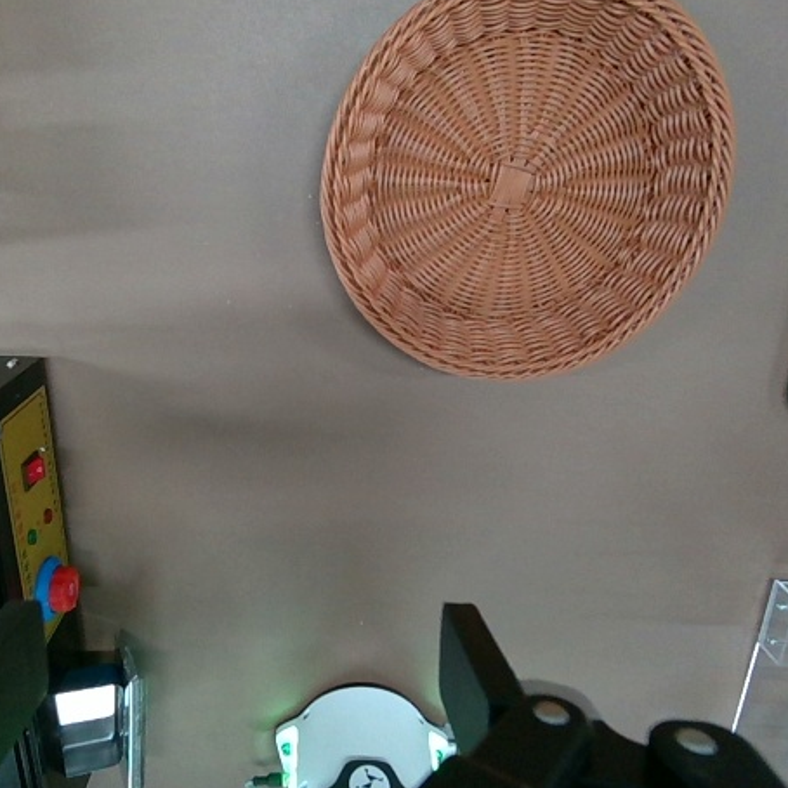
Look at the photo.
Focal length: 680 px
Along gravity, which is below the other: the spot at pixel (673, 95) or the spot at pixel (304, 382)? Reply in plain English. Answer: It's the spot at pixel (304, 382).
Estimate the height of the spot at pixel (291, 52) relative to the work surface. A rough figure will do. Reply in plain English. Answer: It's 0mm up.
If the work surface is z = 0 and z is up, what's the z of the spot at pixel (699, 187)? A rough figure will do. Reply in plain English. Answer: Its height is 46mm.
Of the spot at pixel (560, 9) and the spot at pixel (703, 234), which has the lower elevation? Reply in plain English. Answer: It's the spot at pixel (560, 9).
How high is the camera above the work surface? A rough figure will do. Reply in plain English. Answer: It's 573mm up.
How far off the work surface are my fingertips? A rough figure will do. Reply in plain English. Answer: The drop is 439mm.
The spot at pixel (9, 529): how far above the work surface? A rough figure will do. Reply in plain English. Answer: Its height is 116mm.
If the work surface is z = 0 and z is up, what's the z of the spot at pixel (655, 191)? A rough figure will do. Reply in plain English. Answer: Its height is 20mm.
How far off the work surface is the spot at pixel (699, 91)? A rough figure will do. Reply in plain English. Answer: Its height is 53mm.
